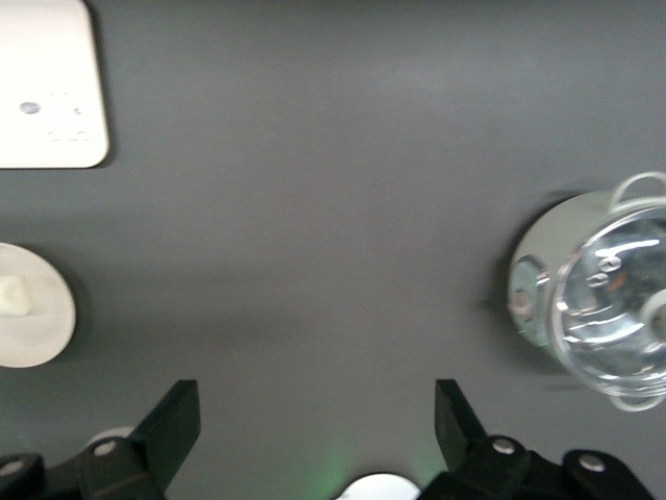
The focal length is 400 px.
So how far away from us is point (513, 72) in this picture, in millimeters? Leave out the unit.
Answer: 533
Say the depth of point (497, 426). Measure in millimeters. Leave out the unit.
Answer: 668
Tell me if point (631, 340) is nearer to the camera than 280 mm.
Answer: No
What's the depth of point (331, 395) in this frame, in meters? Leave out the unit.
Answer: 0.655
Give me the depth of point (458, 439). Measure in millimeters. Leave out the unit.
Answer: 116
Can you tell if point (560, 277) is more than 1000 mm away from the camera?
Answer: No
